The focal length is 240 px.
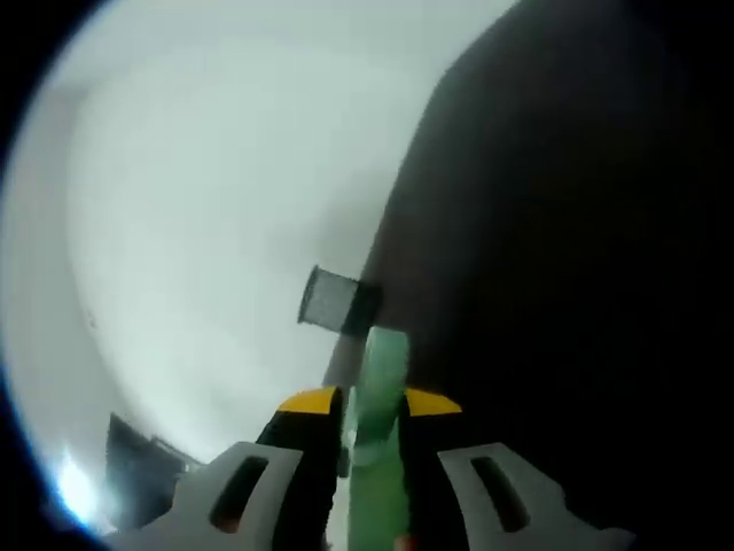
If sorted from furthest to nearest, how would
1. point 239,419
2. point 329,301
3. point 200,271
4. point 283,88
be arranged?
point 239,419 > point 200,271 > point 283,88 > point 329,301

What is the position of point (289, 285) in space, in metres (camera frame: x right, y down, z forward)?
(-0.211, 0.018, 0.626)

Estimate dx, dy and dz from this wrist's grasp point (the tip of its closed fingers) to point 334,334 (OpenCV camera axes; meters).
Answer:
(-0.112, 0.111, 0.575)

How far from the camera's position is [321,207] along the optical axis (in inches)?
21.21

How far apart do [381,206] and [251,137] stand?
357mm

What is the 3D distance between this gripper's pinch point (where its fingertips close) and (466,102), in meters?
0.265

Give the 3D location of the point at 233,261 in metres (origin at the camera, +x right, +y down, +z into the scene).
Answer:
(-0.368, -0.047, 0.589)

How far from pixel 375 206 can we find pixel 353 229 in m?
0.075

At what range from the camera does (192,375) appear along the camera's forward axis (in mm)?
814

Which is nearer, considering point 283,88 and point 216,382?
point 283,88

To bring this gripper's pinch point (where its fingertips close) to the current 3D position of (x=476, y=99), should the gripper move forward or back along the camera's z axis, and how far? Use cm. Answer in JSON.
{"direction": "forward", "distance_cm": 3.8}

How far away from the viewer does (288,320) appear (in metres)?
0.679

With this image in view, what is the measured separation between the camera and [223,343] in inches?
28.34

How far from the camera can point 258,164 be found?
0.484 m

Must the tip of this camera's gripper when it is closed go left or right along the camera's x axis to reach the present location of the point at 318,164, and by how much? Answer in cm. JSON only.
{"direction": "left", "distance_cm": 12.3}

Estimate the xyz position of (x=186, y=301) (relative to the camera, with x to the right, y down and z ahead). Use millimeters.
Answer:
(-607, 76, 641)

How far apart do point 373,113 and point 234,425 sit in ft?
4.880

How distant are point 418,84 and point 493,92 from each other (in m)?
0.392

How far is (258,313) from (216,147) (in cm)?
48.5

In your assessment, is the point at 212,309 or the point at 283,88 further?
the point at 212,309

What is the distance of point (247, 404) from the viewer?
34.86 inches

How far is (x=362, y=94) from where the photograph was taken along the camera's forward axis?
0.420 m

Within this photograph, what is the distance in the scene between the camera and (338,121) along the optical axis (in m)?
0.449

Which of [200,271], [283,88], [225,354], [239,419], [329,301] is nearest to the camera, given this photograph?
[329,301]

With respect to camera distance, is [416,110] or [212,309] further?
[212,309]

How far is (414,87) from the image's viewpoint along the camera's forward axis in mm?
410

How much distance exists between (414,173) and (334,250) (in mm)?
304
